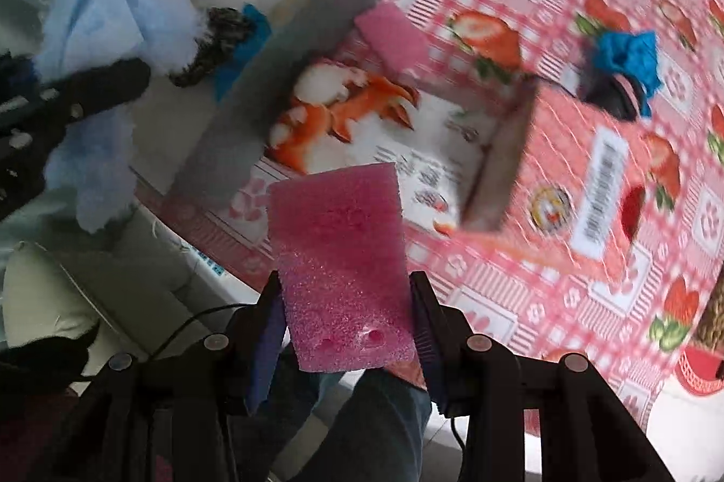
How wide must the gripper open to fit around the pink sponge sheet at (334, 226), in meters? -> 0.041 meters.
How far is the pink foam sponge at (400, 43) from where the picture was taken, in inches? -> 10.9 inches.
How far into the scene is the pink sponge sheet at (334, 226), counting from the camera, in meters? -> 0.103 meters.
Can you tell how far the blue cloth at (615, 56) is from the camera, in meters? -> 0.229 meters.
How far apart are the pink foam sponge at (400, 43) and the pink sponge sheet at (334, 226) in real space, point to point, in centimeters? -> 23.3 centimeters.
